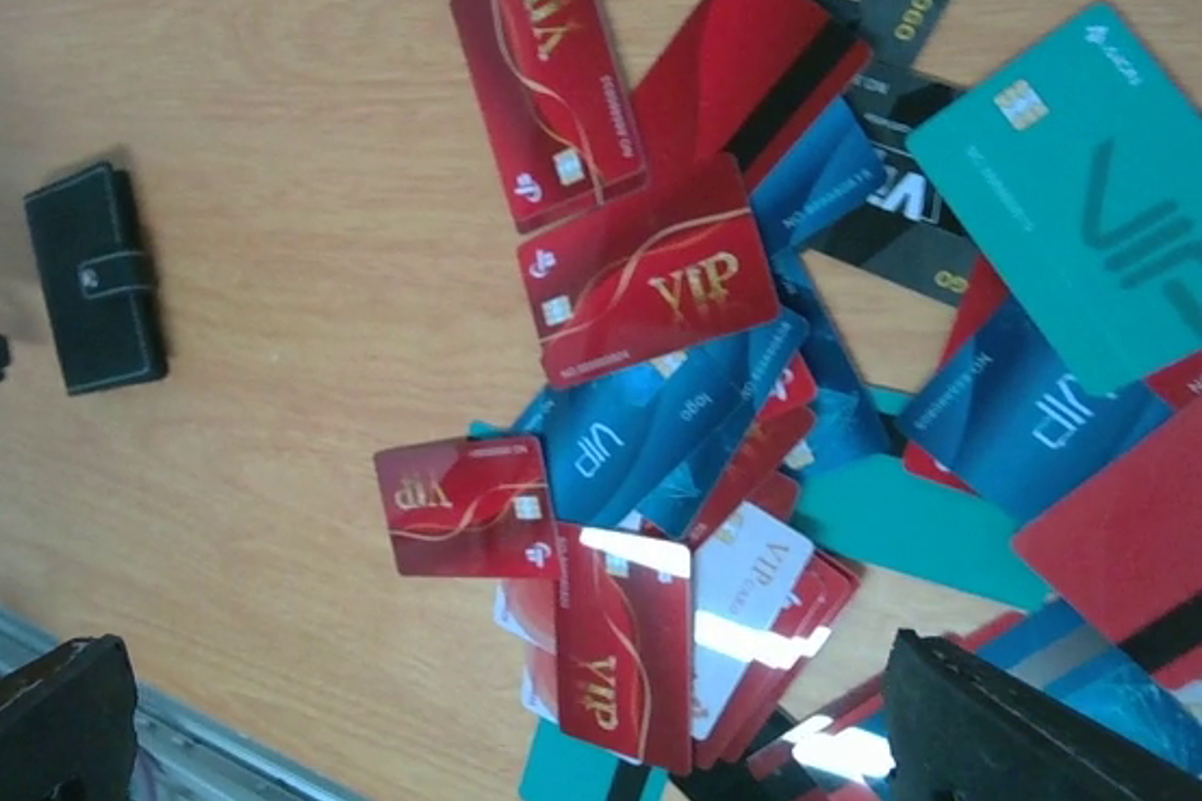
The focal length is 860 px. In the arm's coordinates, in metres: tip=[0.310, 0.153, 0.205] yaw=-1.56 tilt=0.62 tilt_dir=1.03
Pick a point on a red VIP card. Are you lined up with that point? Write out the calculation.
Red VIP card: pixel (534, 35)
Going straight down, the gripper lands at: (838, 416)
Offset right in the image ≈ -0.103 m
Offset up in the image ≈ 0.122 m
Image right, in the arm's axes = (cos(yaw), sin(yaw)) = (cos(-1.56), sin(-1.56)) = (0.011, -1.000)
Image up, in the arm's axes = (-sin(yaw), cos(yaw)) = (1.000, 0.011)
Move = offset right · image right + offset up · image up = -0.103 · (0.011, -1.000) + 0.122 · (1.000, 0.011) = (0.121, 0.104) m
Target = tip + move = (0.310, 0.153) + (0.121, 0.104) = (0.431, 0.257) m
Distance to move = √(0.121² + 0.104²) = 0.160 m
Lined up (within 0.02 m)? 0.160 ≥ 0.02, so no
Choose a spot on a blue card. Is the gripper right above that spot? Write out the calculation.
Blue card: pixel (1001, 415)
Going straight down, the gripper lands at: (838, 416)
Offset right in the image ≈ 0.043 m
Offset up in the image ≈ 0.005 m
Image right, in the arm's axes = (cos(yaw), sin(yaw)) = (cos(-1.56), sin(-1.56)) = (0.011, -1.000)
Image up, in the arm's axes = (-sin(yaw), cos(yaw)) = (1.000, 0.011)
Move = offset right · image right + offset up · image up = 0.043 · (0.011, -1.000) + 0.005 · (1.000, 0.011) = (0.005, -0.043) m
Target = tip + move = (0.310, 0.153) + (0.005, -0.043) = (0.315, 0.110) m
Distance to move = √(0.005² + (-0.043)²) = 0.043 m
Lined up (within 0.02 m)? 0.043 ≥ 0.02, so no
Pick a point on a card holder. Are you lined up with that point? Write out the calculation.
Card holder: pixel (96, 265)
Going straight down, the gripper lands at: (838, 416)
Offset right in the image ≈ -0.335 m
Offset up in the image ≈ 0.044 m
Image right, in the arm's axes = (cos(yaw), sin(yaw)) = (cos(-1.56), sin(-1.56)) = (0.011, -1.000)
Image up, in the arm's axes = (-sin(yaw), cos(yaw)) = (1.000, 0.011)
Move = offset right · image right + offset up · image up = -0.335 · (0.011, -1.000) + 0.044 · (1.000, 0.011) = (0.040, 0.335) m
Target = tip + move = (0.310, 0.153) + (0.040, 0.335) = (0.350, 0.488) m
Distance to move = √(0.040² + 0.335²) = 0.337 m
Lined up (within 0.02 m)? 0.337 ≥ 0.02, so no
